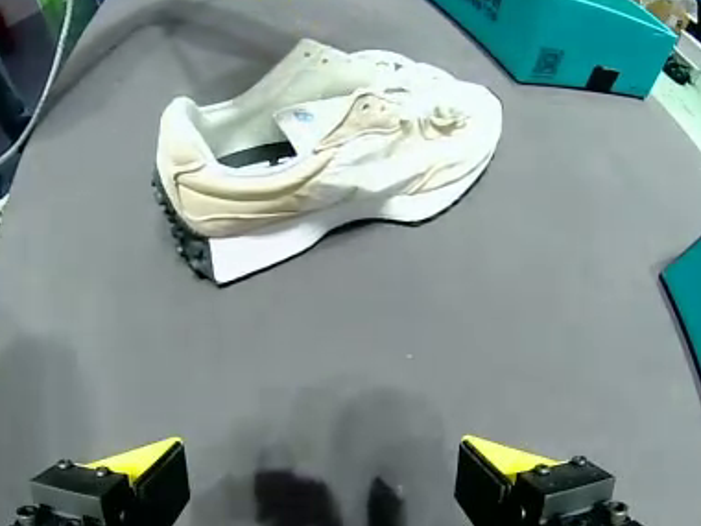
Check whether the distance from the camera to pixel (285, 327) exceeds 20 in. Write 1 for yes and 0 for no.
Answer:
0
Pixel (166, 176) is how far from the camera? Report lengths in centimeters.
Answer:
20.3 cm
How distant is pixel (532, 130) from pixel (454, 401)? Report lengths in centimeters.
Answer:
31.1 cm
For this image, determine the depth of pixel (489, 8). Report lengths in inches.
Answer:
16.8 in
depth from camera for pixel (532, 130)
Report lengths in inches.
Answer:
15.1 in
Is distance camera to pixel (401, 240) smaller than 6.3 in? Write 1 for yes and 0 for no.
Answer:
0
